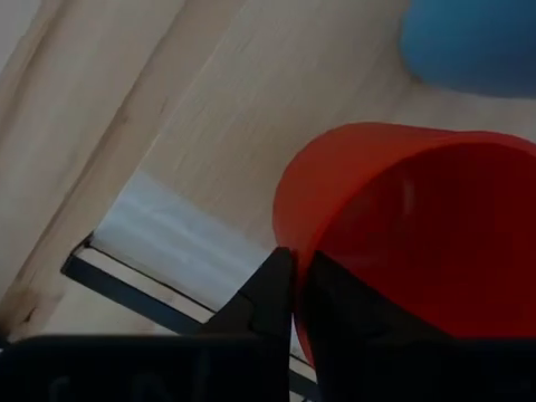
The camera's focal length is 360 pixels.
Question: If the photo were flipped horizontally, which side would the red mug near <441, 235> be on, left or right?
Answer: left

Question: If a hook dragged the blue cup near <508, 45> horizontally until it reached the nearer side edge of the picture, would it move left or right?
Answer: right

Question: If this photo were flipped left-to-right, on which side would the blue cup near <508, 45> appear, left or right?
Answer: left

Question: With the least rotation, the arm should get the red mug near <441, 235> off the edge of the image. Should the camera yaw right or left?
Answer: left

